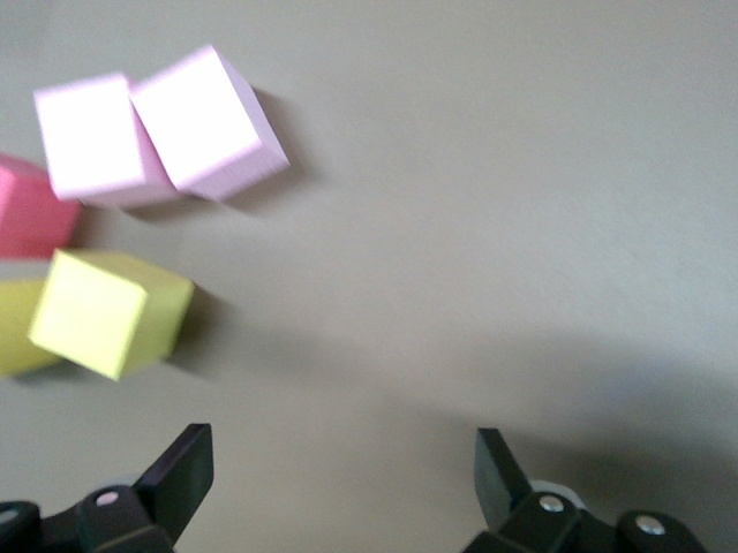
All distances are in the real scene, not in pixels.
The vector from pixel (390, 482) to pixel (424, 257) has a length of 16.6 centimeters.
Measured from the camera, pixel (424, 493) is 32.5 centimeters away.
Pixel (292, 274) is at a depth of 32.3 centimeters.
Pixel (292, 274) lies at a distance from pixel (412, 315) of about 9.1 centimeters.
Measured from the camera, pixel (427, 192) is 31.0 centimeters away.
